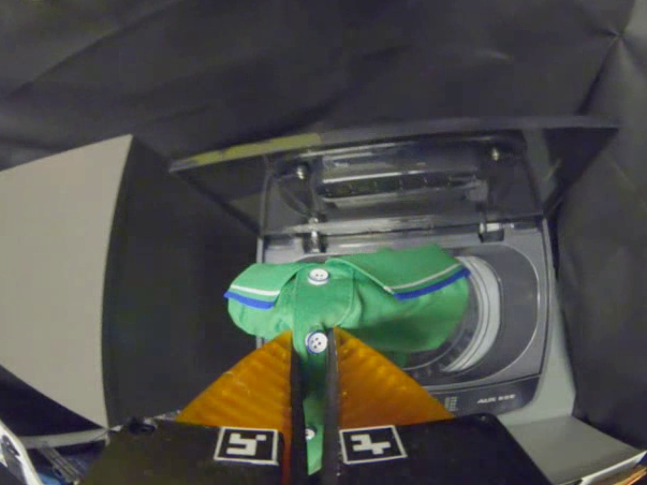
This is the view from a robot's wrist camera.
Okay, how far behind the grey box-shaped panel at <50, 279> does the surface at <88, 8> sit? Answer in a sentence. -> How much farther the surface at <88, 8> is than the grey box-shaped panel at <50, 279> from the camera: 0.067 m.
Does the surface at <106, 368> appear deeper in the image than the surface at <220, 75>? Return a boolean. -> False
